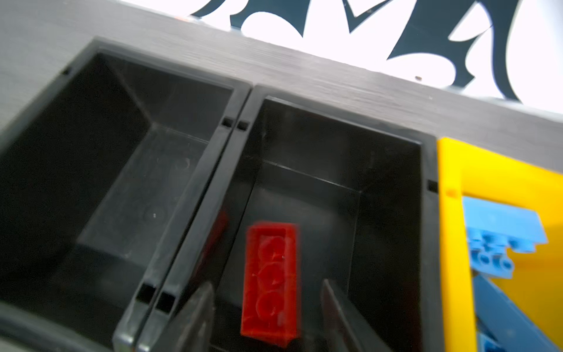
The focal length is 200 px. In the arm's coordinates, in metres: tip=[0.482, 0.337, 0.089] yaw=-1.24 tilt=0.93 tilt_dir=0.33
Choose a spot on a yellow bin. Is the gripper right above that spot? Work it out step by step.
Yellow bin: pixel (451, 243)
Where the gripper would land: (268, 288)
Gap right in the image ≈ 0.090 m
Gap up in the image ≈ 0.018 m
Image right, in the arm's axes = (cos(yaw), sin(yaw)) = (cos(-1.24), sin(-1.24)) = (0.325, -0.946)
Image up, in the arm's axes = (-sin(yaw), cos(yaw)) = (0.946, 0.325)
Move = gap right × image right + gap up × image up = 0.090 × (0.325, -0.946) + 0.018 × (0.946, 0.325) = (0.046, -0.079) m
New position = tip + move = (0.482, 0.337) + (0.046, -0.079) = (0.528, 0.258) m
Distance to move = √(0.046² + (-0.079)²) = 0.091 m
Lined up (within 0.02 m)? 0.091 ≥ 0.02, so no
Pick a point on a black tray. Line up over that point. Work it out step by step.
Black tray: pixel (320, 152)
Where the gripper would land: (268, 288)
Gap right in the image ≈ 0.041 m
Gap up in the image ≈ 0.088 m
Image right, in the arm's axes = (cos(yaw), sin(yaw)) = (cos(-1.24), sin(-1.24)) = (0.325, -0.946)
Image up, in the arm's axes = (-sin(yaw), cos(yaw)) = (0.946, 0.325)
Move = gap right × image right + gap up × image up = 0.041 × (0.325, -0.946) + 0.088 × (0.946, 0.325) = (0.097, -0.010) m
New position = tip + move = (0.482, 0.337) + (0.097, -0.010) = (0.579, 0.327) m
Distance to move = √(0.097² + (-0.010)²) = 0.098 m
Lined up before moving (within 0.02 m)? 0.098 ≥ 0.02, so no
